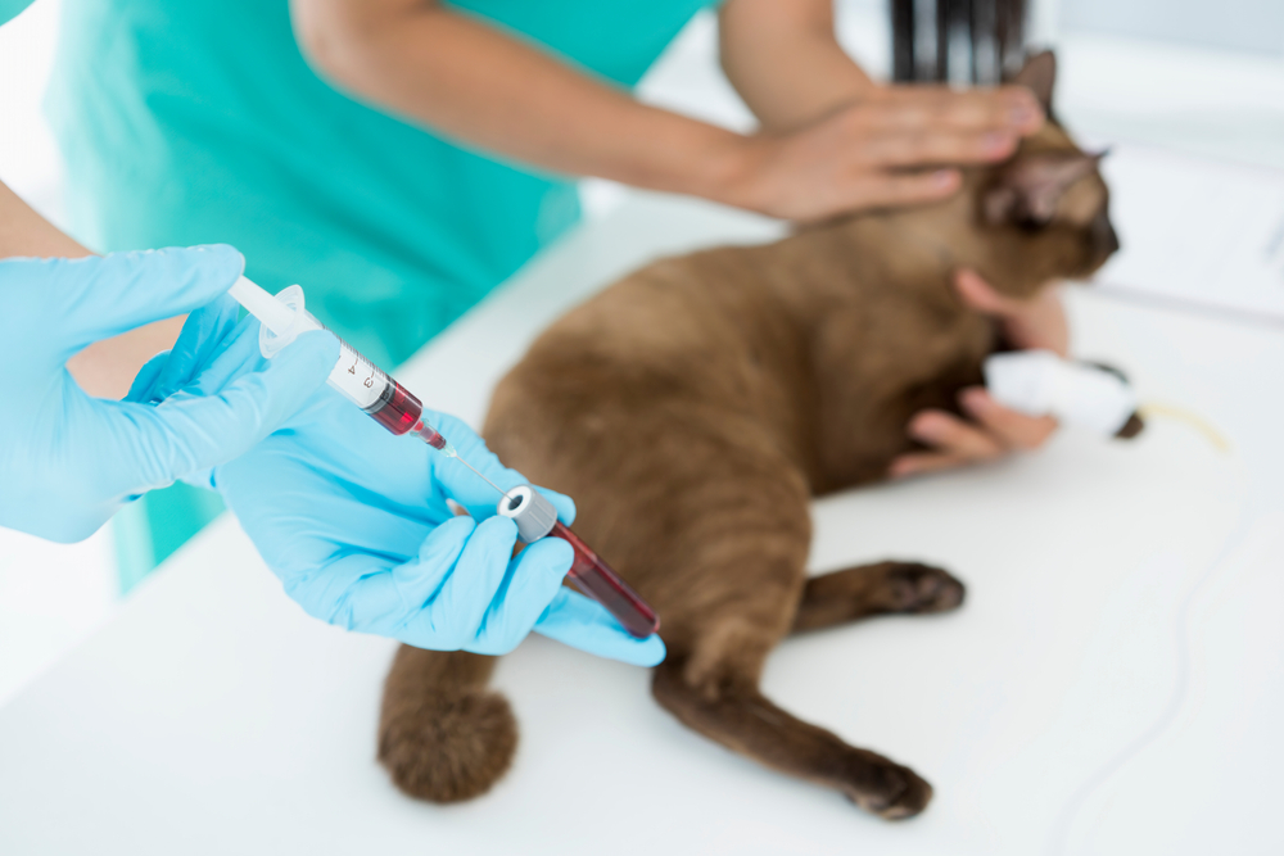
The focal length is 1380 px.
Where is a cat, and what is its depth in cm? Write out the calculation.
Pixel: (754, 449)
Edges: (435, 798), (1052, 59)
Size in pixels = √((1052 - 435)² + (798 - 59)²) = 963 px
Physical size ≈ 43.3 cm
Depth = focal length × physical size / size in pixels = 1380 × 43.3 / 963 = 62.0 cm
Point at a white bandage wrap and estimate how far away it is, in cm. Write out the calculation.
Pixel: (1059, 389)
Edges: (985, 368), (1135, 411)
Size in pixels = √((1135 - 985)² + (411 - 368)²) = 156 px
Physical size ≈ 7.4 cm
Depth = focal length × physical size / size in pixels = 1380 × 7.4 / 156 = 65.5 cm
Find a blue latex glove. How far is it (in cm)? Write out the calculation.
Pixel: (397, 526)
Edges: (143, 372), (647, 665)
Size in pixels = √((647 - 143)² + (665 - 372)²) = 583 px
Physical size ≈ 20.0 cm
Depth = focal length × physical size / size in pixels = 1380 × 20.0 / 583 = 47.3 cm
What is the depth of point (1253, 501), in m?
0.630
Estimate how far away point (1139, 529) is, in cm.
62.2
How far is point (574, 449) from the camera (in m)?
0.583
